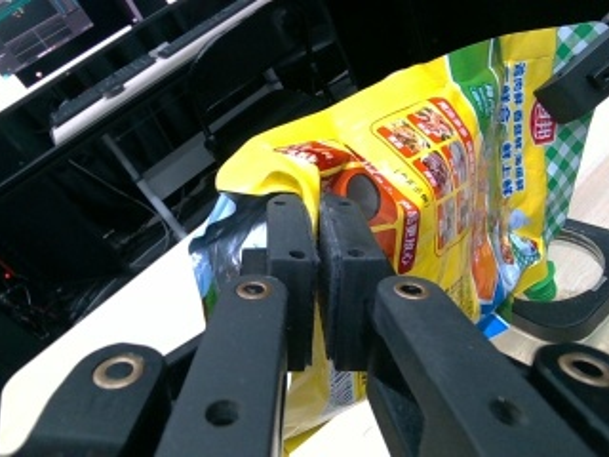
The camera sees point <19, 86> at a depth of 1.326 m.
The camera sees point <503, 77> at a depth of 0.180 m.
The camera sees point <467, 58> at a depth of 0.169 m.
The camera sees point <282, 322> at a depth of 0.067 m.
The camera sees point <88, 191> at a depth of 1.884 m.
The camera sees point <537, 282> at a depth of 0.224 m.
